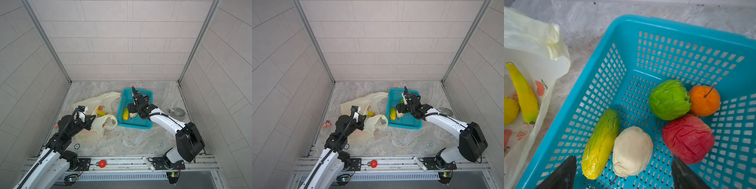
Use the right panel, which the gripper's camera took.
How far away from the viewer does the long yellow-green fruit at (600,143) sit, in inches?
7.4in

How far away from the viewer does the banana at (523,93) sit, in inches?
10.4in

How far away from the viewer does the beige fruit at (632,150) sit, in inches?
6.2in

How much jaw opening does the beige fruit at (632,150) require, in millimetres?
63mm

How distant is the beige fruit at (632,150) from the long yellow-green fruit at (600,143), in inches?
2.4in

